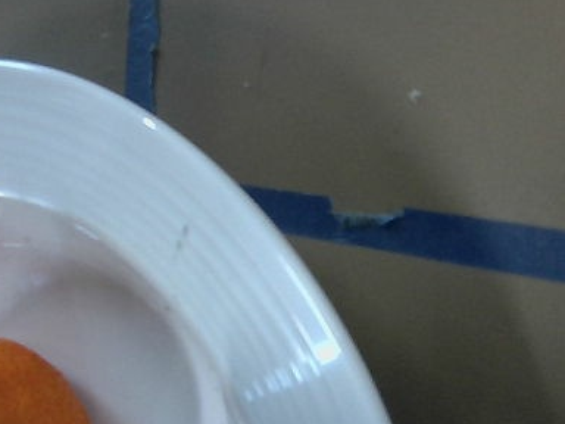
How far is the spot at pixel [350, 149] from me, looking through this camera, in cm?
About 15.0 centimetres from the camera.
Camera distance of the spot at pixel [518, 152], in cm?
13.5 centimetres.
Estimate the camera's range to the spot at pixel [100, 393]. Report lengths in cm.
Depth: 17.9 centimetres.
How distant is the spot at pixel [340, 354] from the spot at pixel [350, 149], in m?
roughly 0.051 metres
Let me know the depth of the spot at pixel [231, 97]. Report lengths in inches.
6.4 inches.
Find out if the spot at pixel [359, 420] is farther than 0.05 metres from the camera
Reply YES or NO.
YES
